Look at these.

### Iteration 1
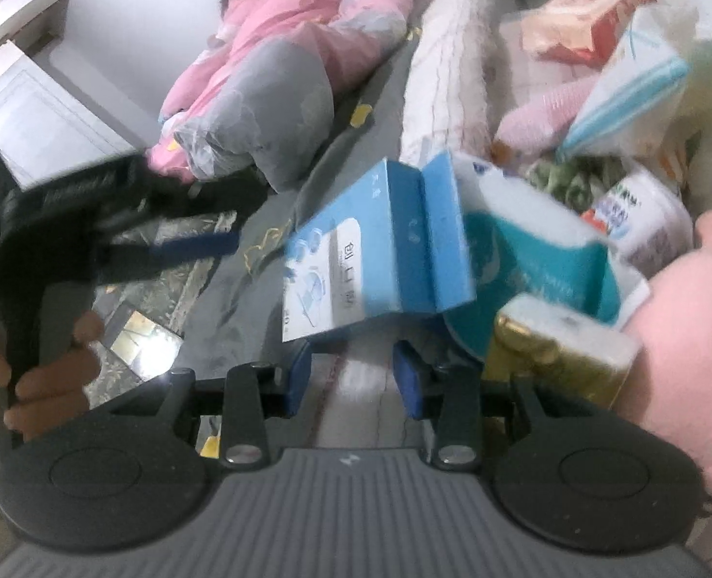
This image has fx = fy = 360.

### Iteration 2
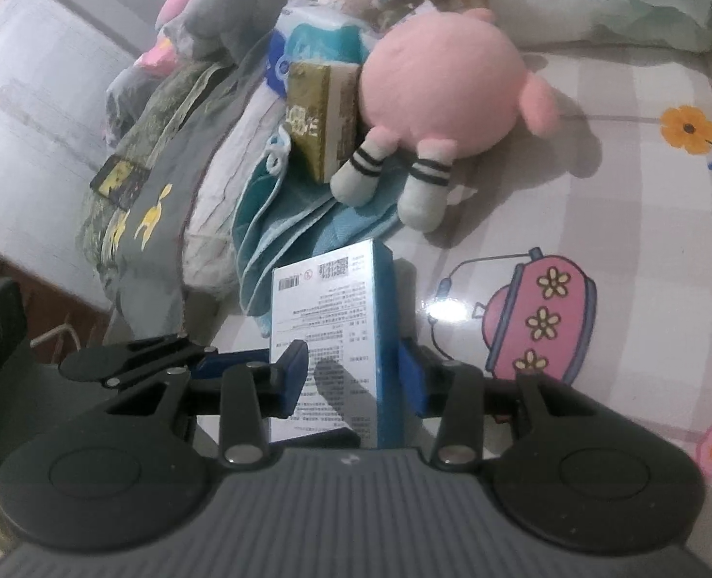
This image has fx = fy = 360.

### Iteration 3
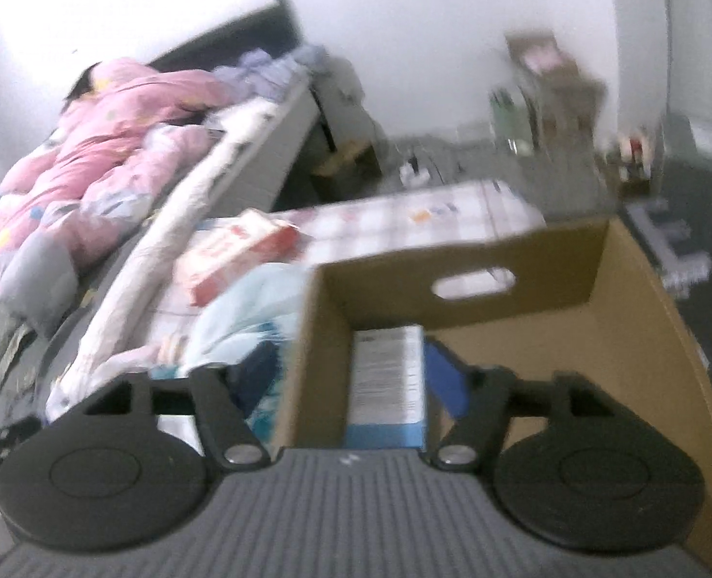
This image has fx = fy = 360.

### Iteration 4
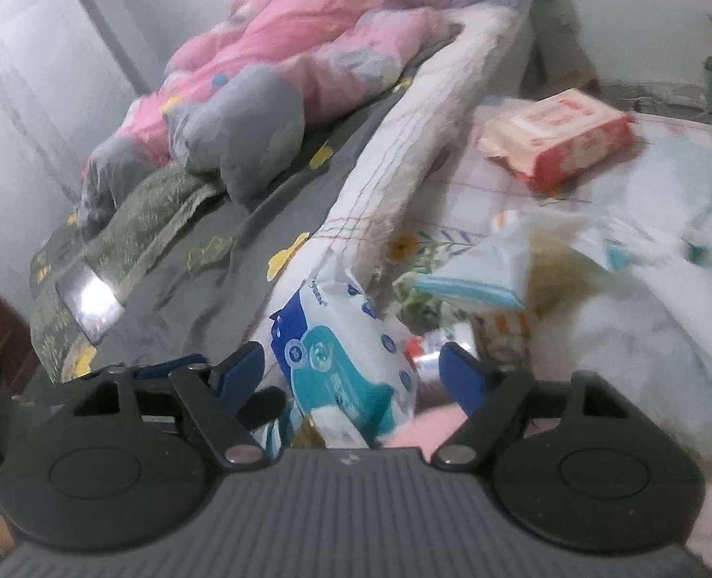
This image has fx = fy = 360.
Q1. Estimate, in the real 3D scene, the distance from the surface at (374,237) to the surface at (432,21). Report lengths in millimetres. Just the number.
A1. 799

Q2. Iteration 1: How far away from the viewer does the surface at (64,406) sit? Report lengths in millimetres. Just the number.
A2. 123

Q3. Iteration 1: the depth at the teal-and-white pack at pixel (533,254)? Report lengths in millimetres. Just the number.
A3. 127

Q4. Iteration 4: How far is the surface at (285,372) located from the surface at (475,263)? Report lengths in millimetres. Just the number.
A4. 164

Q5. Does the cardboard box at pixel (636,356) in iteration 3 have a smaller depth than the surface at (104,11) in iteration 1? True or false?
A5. true

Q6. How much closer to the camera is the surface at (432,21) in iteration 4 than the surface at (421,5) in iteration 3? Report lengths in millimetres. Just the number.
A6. 572

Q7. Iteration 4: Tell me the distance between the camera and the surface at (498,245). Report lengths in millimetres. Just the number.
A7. 177

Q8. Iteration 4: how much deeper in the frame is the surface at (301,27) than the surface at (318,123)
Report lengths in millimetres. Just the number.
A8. 425

